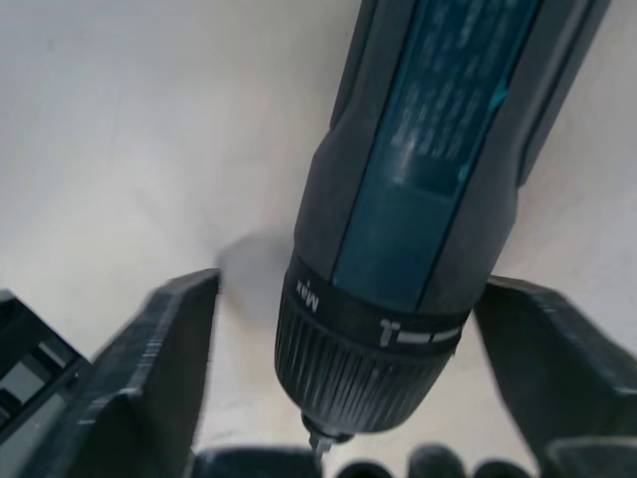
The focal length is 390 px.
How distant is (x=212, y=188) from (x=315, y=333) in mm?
43

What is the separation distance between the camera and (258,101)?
85mm

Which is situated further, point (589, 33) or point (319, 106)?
point (319, 106)

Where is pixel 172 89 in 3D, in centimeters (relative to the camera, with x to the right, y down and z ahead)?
(-3.2, -3.3, 8.6)

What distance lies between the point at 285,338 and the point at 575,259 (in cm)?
7.0

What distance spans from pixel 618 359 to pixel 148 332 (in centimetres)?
7.8

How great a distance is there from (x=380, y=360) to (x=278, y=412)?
0.056 meters

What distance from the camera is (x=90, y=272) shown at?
109mm

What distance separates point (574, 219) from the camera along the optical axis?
0.088m

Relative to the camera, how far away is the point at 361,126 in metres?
0.063

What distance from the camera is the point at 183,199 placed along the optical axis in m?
0.097

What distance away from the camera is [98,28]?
0.082m

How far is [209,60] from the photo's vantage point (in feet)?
0.270

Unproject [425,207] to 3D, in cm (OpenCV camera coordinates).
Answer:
(1.7, -0.5, 6.2)

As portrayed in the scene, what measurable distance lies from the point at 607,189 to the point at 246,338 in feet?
0.311

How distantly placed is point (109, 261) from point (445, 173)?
0.298 ft

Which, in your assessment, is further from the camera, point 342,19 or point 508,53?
point 342,19

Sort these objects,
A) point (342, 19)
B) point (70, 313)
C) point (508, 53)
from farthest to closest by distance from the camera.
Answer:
1. point (70, 313)
2. point (342, 19)
3. point (508, 53)

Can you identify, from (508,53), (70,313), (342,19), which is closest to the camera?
(508,53)

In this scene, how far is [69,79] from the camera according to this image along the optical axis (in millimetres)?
87

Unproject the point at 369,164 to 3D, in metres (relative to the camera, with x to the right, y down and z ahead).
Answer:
(0.008, -0.012, 0.063)

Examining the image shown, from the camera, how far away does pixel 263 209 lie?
0.313ft

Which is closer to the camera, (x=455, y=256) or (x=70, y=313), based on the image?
(x=455, y=256)
